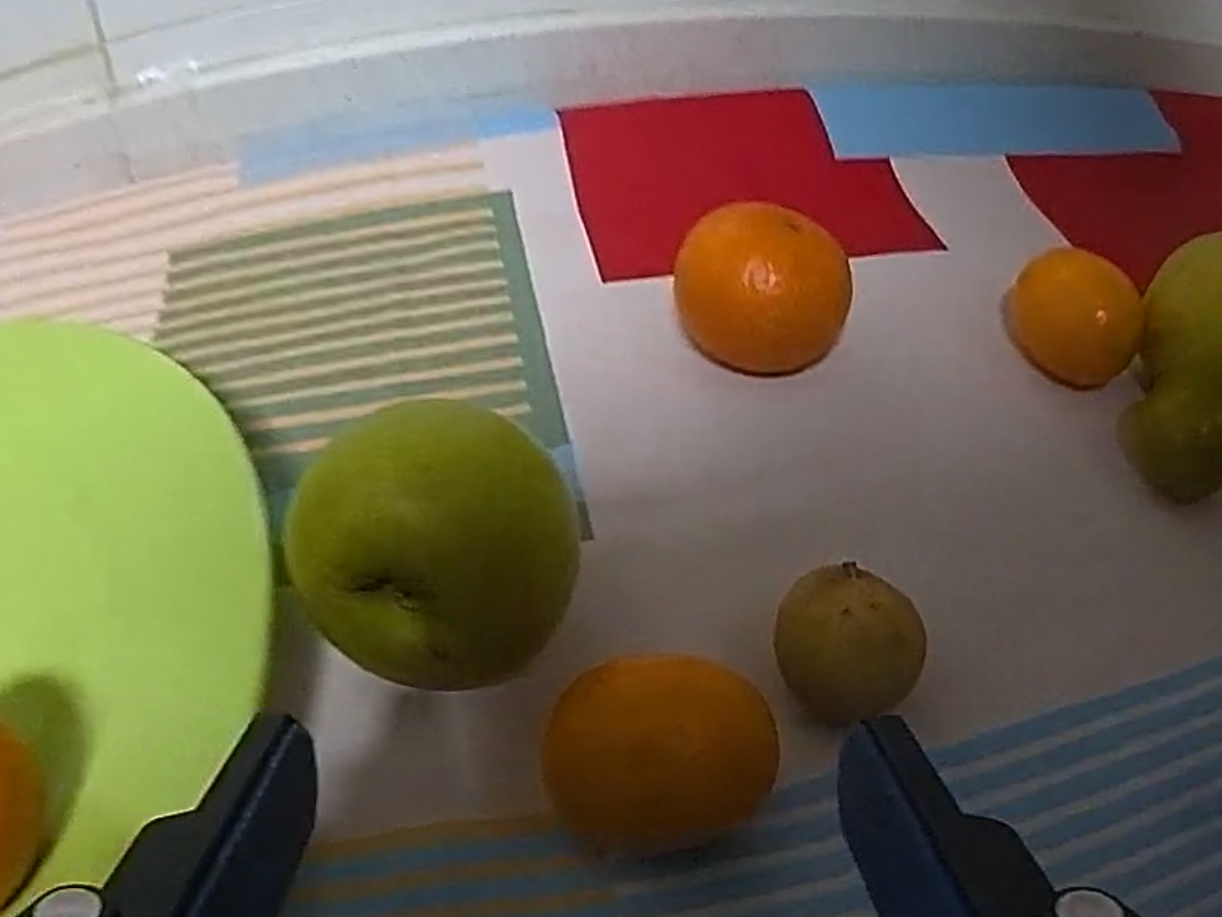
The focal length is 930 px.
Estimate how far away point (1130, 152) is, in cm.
28.6
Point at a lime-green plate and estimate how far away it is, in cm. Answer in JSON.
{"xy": [20, 515], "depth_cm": 18.7}
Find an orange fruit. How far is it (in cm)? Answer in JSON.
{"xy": [758, 276], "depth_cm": 19.9}
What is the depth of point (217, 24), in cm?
26.5
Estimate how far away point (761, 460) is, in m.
0.199
